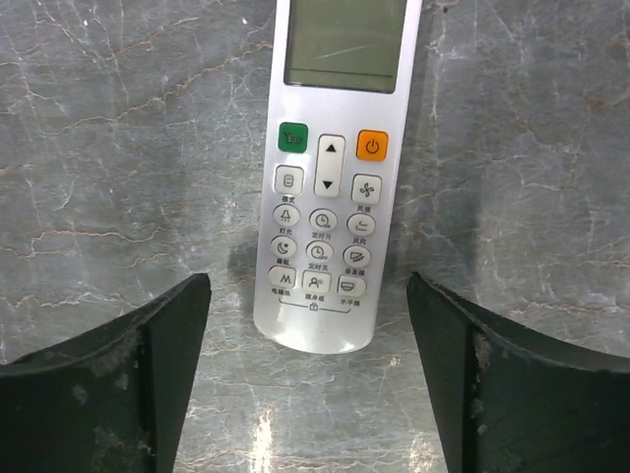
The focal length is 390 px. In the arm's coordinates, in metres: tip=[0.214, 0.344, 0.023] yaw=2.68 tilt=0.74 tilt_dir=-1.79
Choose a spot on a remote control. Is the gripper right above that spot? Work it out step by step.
Remote control: pixel (342, 64)
Going straight down, the gripper lands at: (307, 284)
Gap right in the image ≈ 0.014 m
Gap up in the image ≈ 0.076 m
Image right, in the arm's axes = (cos(yaw), sin(yaw)) = (cos(2.68), sin(2.68)) = (-0.895, 0.445)
Image up, in the arm's axes = (-sin(yaw), cos(yaw)) = (-0.445, -0.895)
Move = gap right × image right + gap up × image up = 0.014 × (-0.895, 0.445) + 0.076 × (-0.445, -0.895) = (-0.046, -0.062) m
Goal = tip + move = (0.214, 0.344) + (-0.046, -0.062) = (0.168, 0.282) m
Length of the move = √((-0.046)² + (-0.062)²) = 0.077 m
Lined up (within 0.02 m)? 0.077 ≥ 0.02, so no
